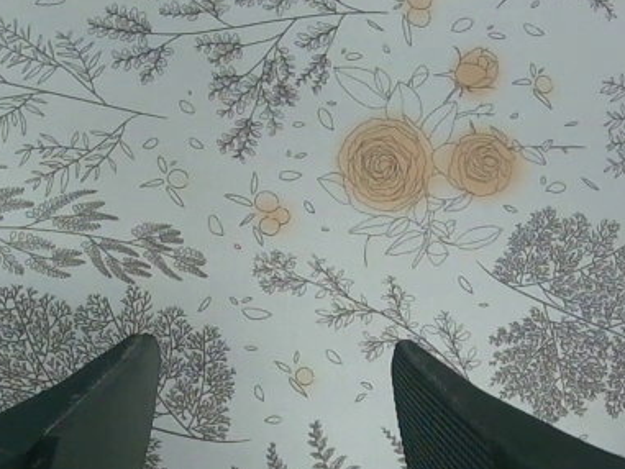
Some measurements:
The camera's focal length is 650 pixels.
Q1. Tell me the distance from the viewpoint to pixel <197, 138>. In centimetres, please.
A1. 26.0 cm

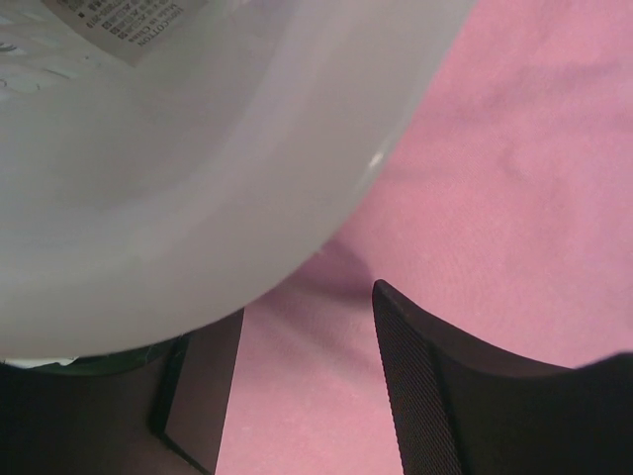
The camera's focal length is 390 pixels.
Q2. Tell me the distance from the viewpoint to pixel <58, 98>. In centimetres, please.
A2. 12.3 cm

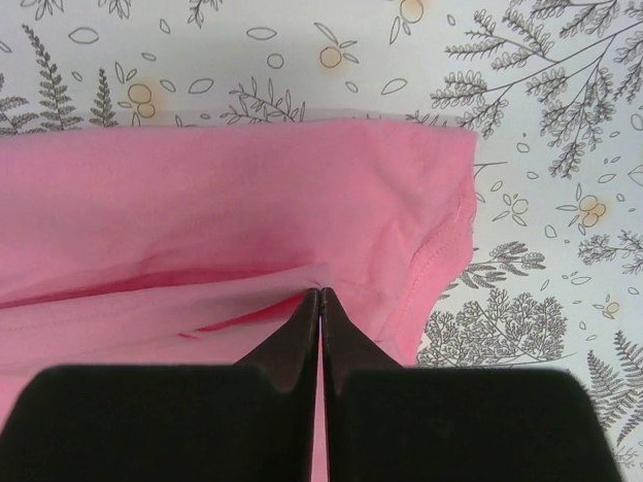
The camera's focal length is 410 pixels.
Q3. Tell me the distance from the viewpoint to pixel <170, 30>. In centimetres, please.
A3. 15.5 cm

